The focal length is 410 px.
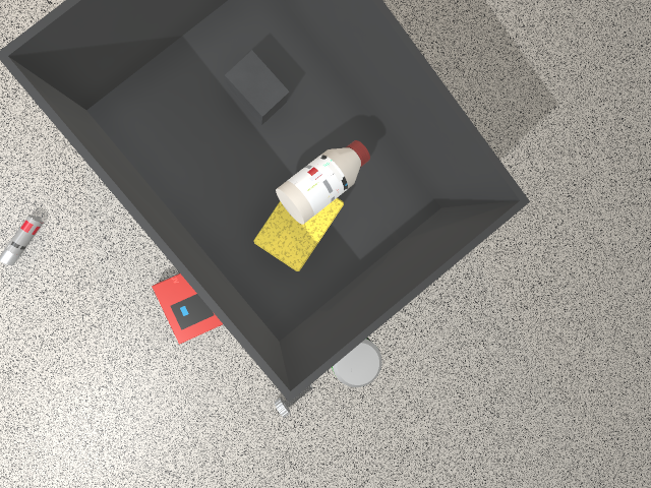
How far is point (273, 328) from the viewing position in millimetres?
547

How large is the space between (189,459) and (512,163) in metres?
0.596

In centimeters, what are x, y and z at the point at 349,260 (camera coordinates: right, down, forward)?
(3.1, 2.3, 56.1)

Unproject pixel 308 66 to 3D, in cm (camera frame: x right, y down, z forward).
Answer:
(-2.2, -23.2, 54.0)

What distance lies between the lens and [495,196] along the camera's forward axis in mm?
446

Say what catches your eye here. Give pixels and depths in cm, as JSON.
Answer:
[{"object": "box", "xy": [184, 308], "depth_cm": 50.2}, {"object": "sponge", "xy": [294, 234], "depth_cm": 50.8}, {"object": "bottle", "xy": [322, 181], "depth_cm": 46.3}, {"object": "bolt", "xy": [285, 405], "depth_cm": 54.1}]

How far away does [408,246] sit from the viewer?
1.735 feet

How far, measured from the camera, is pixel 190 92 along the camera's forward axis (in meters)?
0.515

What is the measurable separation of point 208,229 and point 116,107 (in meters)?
0.191

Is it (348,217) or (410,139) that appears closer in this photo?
(410,139)

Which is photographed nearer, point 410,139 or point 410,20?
point 410,139

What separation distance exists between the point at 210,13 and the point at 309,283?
369 millimetres

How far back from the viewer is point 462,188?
0.493 m

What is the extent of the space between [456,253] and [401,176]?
0.191 metres

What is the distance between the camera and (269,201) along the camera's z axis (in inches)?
21.21

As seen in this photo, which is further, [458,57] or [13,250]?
[458,57]

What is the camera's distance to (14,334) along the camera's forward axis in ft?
1.617

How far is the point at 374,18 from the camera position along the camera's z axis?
40.0 centimetres
